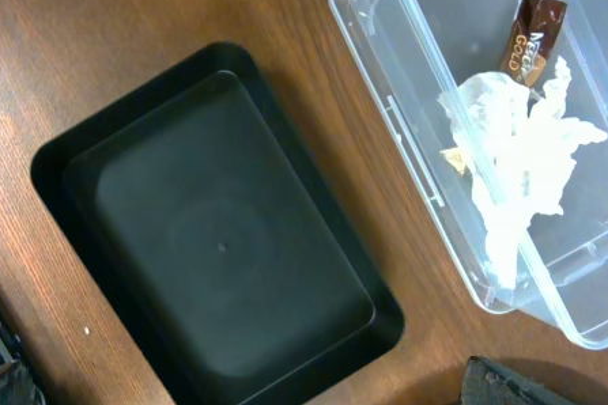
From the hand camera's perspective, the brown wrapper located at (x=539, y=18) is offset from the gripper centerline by 2.7 inches up.
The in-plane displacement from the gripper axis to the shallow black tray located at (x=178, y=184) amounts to 2.3 inches left and 2.2 inches down.
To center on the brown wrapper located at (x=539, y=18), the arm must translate right.
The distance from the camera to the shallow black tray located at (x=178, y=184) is 14.2 inches.
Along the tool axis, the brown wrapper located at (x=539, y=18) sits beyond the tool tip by 12.7 inches.
